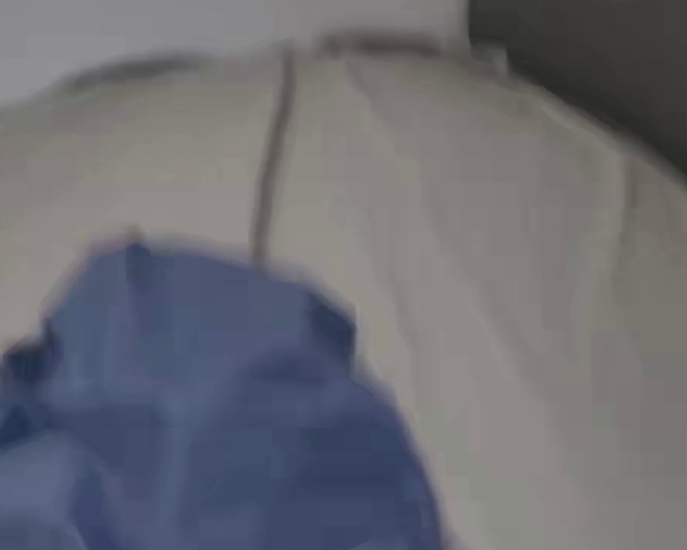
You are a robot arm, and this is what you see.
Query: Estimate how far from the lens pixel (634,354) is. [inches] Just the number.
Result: 8.8
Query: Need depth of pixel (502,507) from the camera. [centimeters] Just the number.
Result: 14.8
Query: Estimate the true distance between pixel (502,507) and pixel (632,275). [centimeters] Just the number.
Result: 23.3
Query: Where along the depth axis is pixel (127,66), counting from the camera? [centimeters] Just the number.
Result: 77.7
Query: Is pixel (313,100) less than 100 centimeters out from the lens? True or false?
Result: true
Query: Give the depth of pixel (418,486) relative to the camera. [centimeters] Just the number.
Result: 15.0
